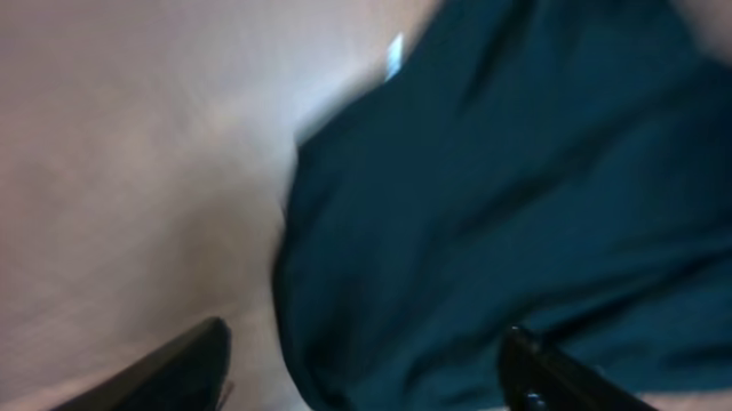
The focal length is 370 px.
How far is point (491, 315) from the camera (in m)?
0.274
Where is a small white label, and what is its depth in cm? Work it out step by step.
Pixel: (395, 53)
Opposite edges: (393, 76), (396, 35)
Size in the image = sqrt((396 - 393)**2 + (76 - 35)**2) = 41 px
Physical size ~ 2.7 cm
Distance from the camera = focal length * physical size / size in the image = 370 * 2.7 / 41 = 24.4 cm
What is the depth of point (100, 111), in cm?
21.3
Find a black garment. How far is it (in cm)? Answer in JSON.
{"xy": [515, 206], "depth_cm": 27.3}
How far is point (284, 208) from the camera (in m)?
0.238
